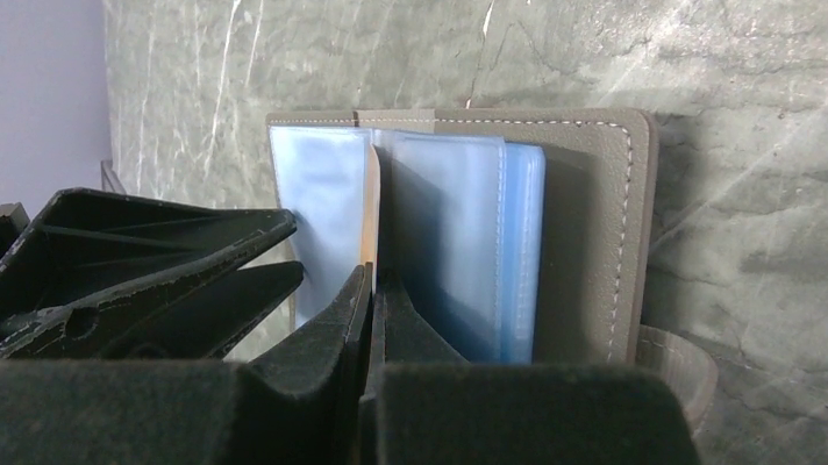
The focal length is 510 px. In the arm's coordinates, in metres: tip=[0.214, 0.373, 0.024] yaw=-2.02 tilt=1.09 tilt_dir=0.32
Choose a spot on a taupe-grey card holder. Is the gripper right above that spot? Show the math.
Taupe-grey card holder: pixel (599, 143)
Where the gripper would land: (415, 268)
Gap right in the picture ≈ 0.064 m
Gap up in the picture ≈ 0.041 m
Picture right, in the arm's axes = (cos(yaw), sin(yaw)) = (cos(-2.02), sin(-2.02)) = (-0.434, -0.901)
Picture up, in the arm's axes = (-sin(yaw), cos(yaw)) = (0.901, -0.434)
Move = gap right × picture right + gap up × picture up = 0.064 × (-0.434, -0.901) + 0.041 × (0.901, -0.434) = (0.009, -0.075) m
Target = tip + move = (0.214, 0.373) + (0.009, -0.075) = (0.223, 0.298) m
Length of the move = √(0.009² + (-0.075)²) = 0.076 m
Lined up (within 0.02 m)? 0.076 ≥ 0.02, so no
